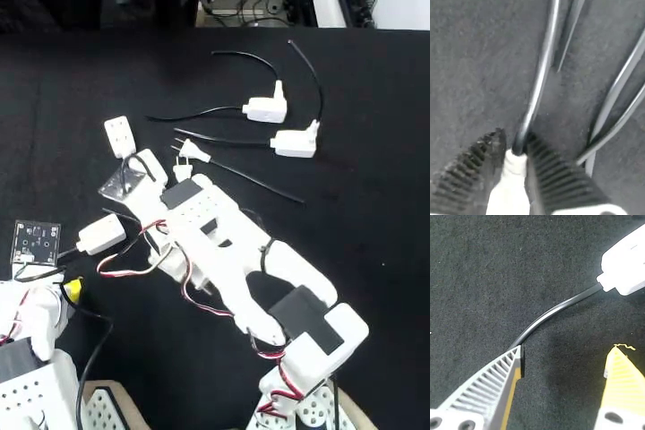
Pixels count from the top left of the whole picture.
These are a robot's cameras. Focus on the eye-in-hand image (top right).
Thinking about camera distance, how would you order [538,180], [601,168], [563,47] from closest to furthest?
[538,180] → [563,47] → [601,168]

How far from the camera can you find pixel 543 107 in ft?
0.432

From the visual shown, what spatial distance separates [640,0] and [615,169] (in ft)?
0.300

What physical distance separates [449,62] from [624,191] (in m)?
0.127

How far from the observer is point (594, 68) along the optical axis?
0.400 feet

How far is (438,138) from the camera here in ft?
0.462

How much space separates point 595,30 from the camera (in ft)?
0.371

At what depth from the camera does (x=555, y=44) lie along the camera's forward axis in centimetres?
11.5

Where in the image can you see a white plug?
(510,195)

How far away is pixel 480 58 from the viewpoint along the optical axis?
118 mm

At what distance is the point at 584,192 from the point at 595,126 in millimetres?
54

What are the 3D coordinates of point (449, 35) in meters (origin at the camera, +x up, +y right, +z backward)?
(0.032, -0.040, -0.112)

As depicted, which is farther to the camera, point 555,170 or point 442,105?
point 442,105

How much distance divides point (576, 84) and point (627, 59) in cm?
2.5

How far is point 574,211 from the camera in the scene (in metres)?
0.078

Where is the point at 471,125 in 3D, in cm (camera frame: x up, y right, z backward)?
(-1.0, -3.6, -13.7)

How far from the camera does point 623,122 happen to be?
0.137 m

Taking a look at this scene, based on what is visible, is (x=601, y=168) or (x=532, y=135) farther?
(x=601, y=168)
